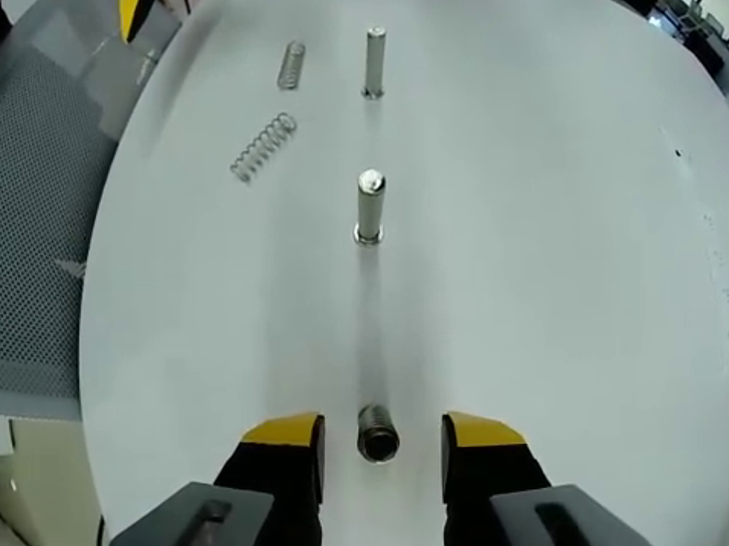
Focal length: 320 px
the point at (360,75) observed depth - 8.7 inches.
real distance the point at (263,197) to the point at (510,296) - 6.3 inches.
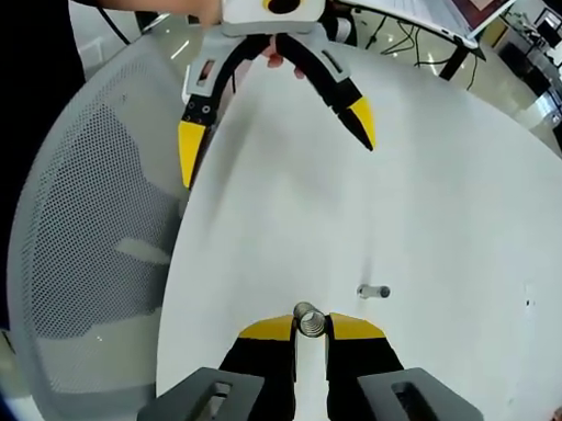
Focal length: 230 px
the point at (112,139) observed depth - 7.4 inches.
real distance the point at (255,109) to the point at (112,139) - 8.1 inches.
